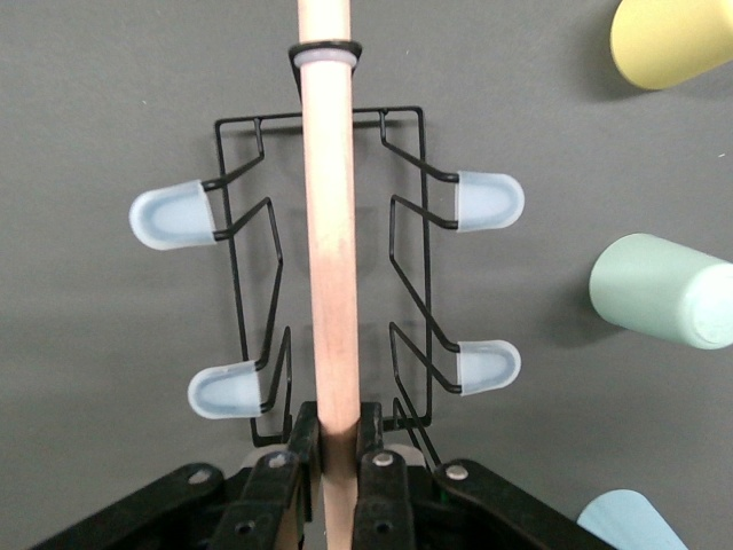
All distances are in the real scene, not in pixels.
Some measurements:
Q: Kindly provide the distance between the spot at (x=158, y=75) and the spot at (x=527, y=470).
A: about 417 millimeters
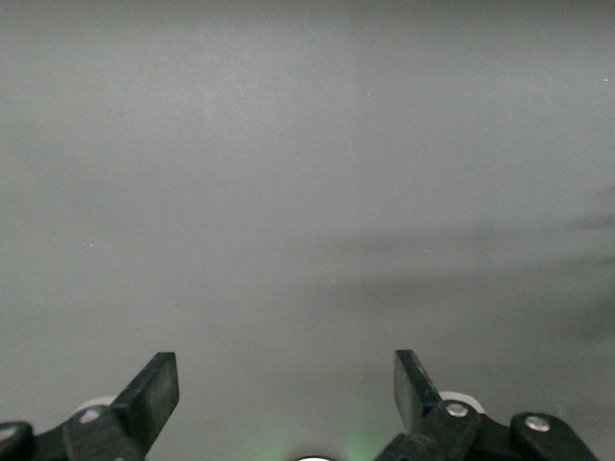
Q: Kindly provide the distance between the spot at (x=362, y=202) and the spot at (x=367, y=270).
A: about 111 millimeters
